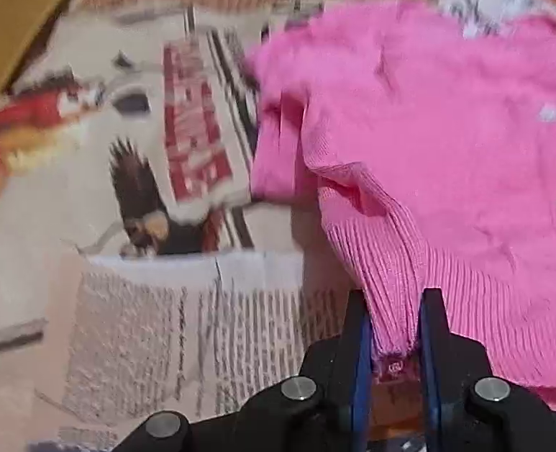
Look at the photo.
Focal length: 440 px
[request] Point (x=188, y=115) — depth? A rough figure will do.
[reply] about 30 centimeters
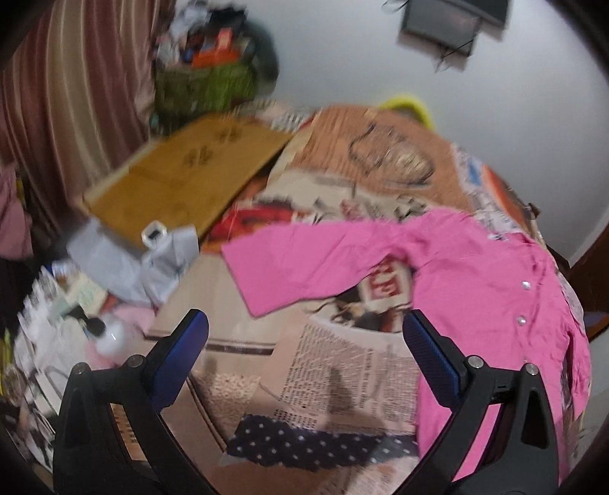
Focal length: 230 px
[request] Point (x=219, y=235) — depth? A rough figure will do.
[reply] about 27 centimeters
